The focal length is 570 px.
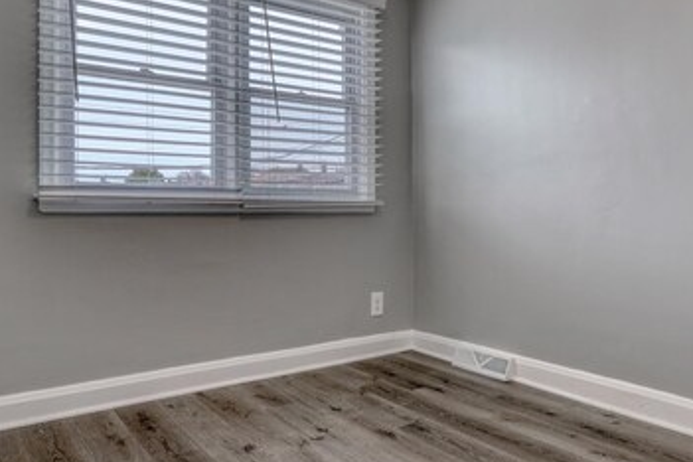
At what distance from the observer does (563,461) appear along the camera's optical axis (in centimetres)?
194

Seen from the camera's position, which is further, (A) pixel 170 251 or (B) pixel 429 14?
(B) pixel 429 14

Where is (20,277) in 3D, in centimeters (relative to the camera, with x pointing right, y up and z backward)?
(-126, -18, -226)

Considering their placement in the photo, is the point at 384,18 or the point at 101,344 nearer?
the point at 101,344

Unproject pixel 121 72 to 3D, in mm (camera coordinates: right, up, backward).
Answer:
(-935, 666, -2378)

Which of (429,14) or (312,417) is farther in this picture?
(429,14)

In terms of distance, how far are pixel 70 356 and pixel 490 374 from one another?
1917 mm

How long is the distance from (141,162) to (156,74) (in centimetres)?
39

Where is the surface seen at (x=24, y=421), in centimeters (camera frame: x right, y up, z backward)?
(-124, -73, -226)

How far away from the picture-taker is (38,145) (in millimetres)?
2250

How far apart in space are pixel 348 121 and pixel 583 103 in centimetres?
123

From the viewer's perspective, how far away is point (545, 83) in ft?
8.71

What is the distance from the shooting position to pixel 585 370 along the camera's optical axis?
2520mm

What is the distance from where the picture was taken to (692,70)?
212cm

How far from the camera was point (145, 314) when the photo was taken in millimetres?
2532

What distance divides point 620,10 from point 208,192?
1.97 meters

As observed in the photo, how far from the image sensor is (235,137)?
2.71m

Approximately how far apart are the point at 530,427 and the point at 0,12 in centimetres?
258

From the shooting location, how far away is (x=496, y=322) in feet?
9.58

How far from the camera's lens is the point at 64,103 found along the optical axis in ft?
7.51

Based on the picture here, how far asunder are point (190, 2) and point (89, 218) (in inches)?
41.5
